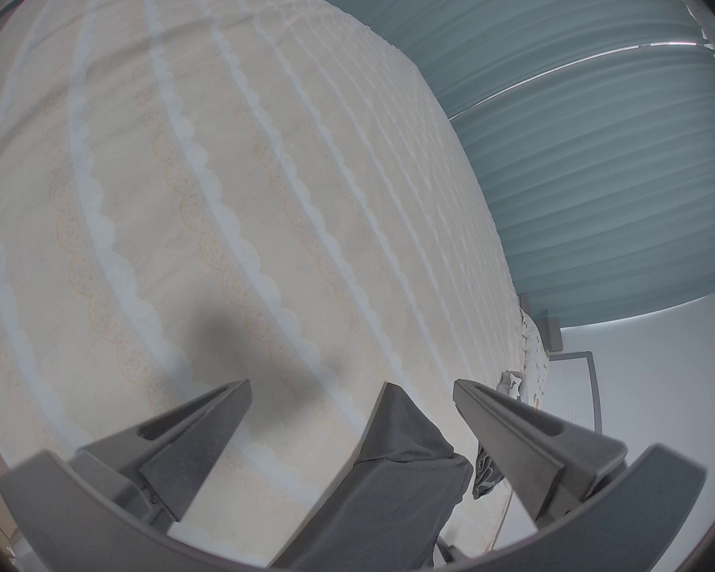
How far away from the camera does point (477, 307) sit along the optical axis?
49.0 centimetres

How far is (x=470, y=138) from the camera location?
1.111 meters

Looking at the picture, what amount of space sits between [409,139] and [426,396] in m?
0.473

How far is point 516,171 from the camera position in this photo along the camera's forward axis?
41.99 inches

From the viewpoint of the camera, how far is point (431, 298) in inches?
12.71

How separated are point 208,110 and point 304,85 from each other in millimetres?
145

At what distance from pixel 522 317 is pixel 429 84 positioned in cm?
154.8

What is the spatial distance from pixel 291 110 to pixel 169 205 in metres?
0.166

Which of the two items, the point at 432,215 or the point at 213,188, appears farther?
the point at 432,215

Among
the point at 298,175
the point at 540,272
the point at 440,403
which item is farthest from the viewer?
the point at 540,272

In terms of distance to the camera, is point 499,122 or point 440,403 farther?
point 499,122

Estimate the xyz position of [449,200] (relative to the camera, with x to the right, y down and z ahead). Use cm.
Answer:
(22.4, -20.4, 49.0)

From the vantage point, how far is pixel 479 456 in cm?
39.8

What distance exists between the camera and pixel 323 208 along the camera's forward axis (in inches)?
7.89

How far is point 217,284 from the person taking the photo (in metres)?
0.125

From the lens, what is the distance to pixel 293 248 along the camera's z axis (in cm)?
17.1

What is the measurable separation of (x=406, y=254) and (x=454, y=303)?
16.5 cm

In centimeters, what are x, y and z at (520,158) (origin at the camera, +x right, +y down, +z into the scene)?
(98.2, -74.8, 101.0)

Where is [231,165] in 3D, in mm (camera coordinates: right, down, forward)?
(-96, -92, 139)

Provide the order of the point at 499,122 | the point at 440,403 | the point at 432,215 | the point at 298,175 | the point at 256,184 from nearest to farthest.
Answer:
the point at 256,184 < the point at 298,175 < the point at 440,403 < the point at 432,215 < the point at 499,122

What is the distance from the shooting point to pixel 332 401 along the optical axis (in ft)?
0.564

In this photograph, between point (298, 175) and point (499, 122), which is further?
point (499, 122)

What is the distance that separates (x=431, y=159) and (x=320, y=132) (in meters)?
0.361
